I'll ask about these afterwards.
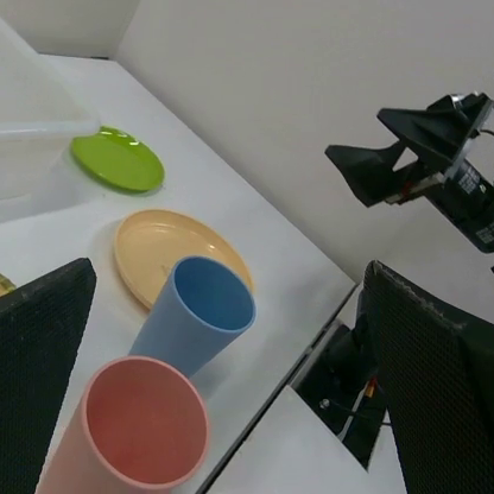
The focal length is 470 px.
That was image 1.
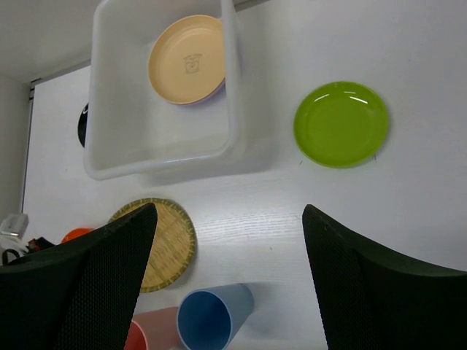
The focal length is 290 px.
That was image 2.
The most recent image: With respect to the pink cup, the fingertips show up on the right side of the frame.
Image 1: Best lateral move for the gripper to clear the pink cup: right.
